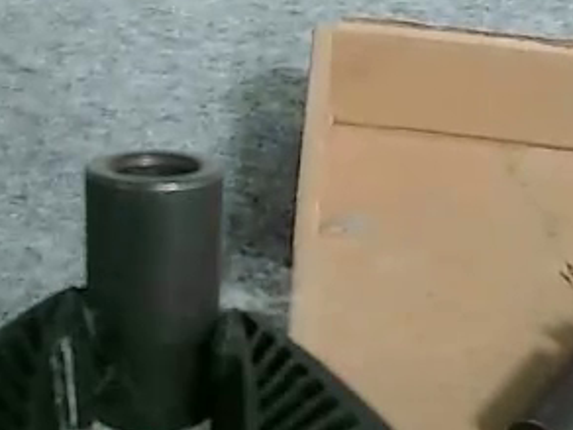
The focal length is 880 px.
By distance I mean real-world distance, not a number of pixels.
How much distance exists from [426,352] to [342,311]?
0.03m

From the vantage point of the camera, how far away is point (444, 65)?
0.956 feet

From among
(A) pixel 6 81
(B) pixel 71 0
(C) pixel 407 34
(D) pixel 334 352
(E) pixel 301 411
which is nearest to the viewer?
(E) pixel 301 411

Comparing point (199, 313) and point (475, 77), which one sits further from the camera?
point (475, 77)

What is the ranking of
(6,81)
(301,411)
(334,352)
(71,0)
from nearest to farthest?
(301,411) < (334,352) < (6,81) < (71,0)

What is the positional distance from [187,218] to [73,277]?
142mm

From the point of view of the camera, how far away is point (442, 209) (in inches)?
11.36

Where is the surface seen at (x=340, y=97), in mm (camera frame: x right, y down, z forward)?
(18, -40, 302)

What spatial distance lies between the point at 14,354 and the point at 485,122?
0.744 ft

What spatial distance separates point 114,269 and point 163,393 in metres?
0.02

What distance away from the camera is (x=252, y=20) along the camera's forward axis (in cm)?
35.3

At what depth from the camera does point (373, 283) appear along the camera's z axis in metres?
0.26

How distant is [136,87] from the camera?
0.32 m

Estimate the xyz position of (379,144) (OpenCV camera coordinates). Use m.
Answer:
(0.032, -0.024, 0.308)

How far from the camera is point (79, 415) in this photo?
0.12 m

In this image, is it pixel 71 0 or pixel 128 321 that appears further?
pixel 71 0

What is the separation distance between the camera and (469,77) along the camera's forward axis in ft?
0.97

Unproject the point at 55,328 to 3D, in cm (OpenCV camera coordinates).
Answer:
(-3.0, 1.5, 11.4)

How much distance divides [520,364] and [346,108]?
0.339ft

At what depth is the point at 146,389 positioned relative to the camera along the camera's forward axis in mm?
122

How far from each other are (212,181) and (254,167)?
0.17 meters

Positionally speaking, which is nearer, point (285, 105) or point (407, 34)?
point (407, 34)

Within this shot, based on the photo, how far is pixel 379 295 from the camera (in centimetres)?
26.1
